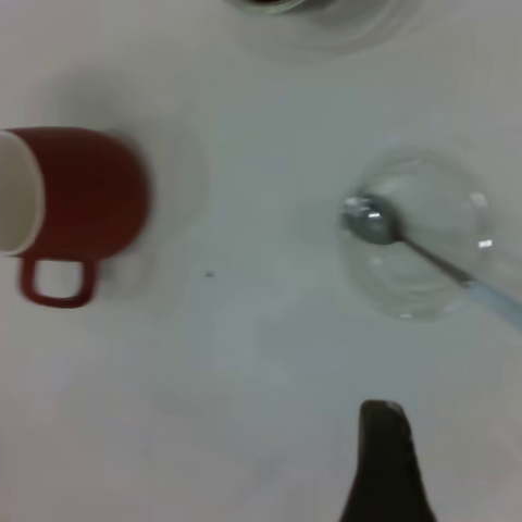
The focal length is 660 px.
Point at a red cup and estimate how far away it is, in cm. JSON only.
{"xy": [59, 195], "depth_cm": 40.1}
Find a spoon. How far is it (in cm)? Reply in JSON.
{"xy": [371, 218], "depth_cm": 36.6}
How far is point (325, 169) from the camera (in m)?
0.388
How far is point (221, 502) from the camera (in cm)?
45.6
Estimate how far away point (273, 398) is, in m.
0.423
